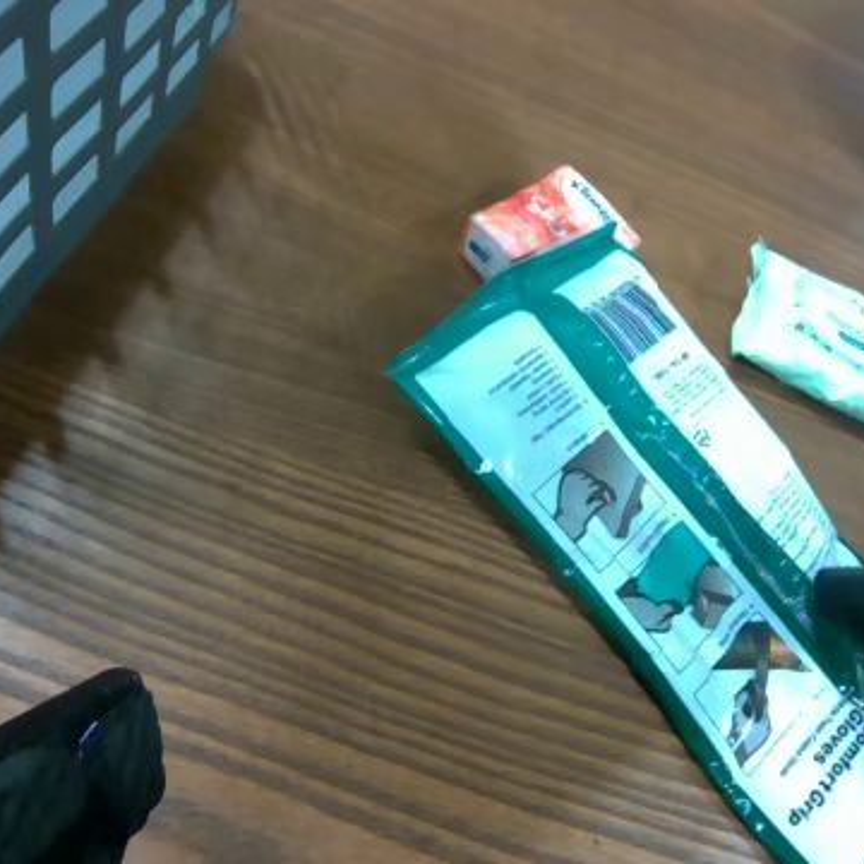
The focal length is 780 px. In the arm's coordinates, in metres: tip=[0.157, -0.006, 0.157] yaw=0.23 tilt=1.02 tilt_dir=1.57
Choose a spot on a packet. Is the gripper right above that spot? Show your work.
Packet: at (582, 399)
Going straight down, the gripper lands at: (320, 810)
Offset right in the image ≈ 0.078 m
Offset up in the image ≈ 0.151 m
Image right, in the arm's axes = (cos(yaw), sin(yaw)) = (cos(0.23), sin(0.23)) = (0.974, 0.228)
Image up, in the arm's axes = (-sin(yaw), cos(yaw)) = (-0.228, 0.974)
Move = offset right × image right + offset up × image up = 0.078 × (0.974, 0.228) + 0.151 × (-0.228, 0.974) = (0.042, 0.165) m
Target = tip + move = (0.157, -0.006) + (0.042, 0.165) = (0.199, 0.159) m
Distance to move = √(0.042² + 0.165²) = 0.170 m
Lined up (within 0.02 m)? 0.170 ≥ 0.02, so no
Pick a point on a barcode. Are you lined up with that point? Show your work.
Barcode: at (630, 315)
Going straight down, the gripper lands at: (320, 810)
Offset right in the image ≈ 0.099 m
Offset up in the image ≈ 0.197 m
Image right, in the arm's axes = (cos(yaw), sin(yaw)) = (cos(0.23), sin(0.23)) = (0.974, 0.228)
Image up, in the arm's axes = (-sin(yaw), cos(yaw)) = (-0.228, 0.974)
Move = offset right × image right + offset up × image up = 0.099 × (0.974, 0.228) + 0.197 × (-0.228, 0.974) = (0.052, 0.214) m
Target = tip + move = (0.157, -0.006) + (0.052, 0.214) = (0.209, 0.208) m
Distance to move = √(0.052² + 0.214²) = 0.220 m
Lined up (within 0.02 m)? 0.220 ≥ 0.02, so no
